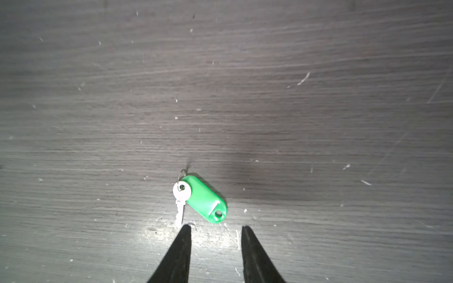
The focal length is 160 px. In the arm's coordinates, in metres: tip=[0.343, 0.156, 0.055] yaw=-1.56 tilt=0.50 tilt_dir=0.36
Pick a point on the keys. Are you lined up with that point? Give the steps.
Keys: at (199, 196)
Spot straight below the gripper: (223, 206)
Gap right in the picture ~ -0.020 m
Gap up in the picture ~ 0.007 m
Picture right, in the arm's axes = (cos(yaw), sin(yaw)) = (cos(-1.56), sin(-1.56)) = (0.011, -1.000)
Picture up, in the arm's axes = (-sin(yaw), cos(yaw)) = (1.000, 0.011)
Move = gap right * picture right + gap up * picture up = -0.020 * (0.011, -1.000) + 0.007 * (1.000, 0.011) = (0.007, 0.020) m
Goal = tip + move = (0.343, 0.156) + (0.007, 0.020) = (0.350, 0.176) m
Length of the move = sqrt(0.007**2 + 0.020**2) = 0.021 m
Lined up (within 0.02 m)? 0.021 >= 0.02, so no
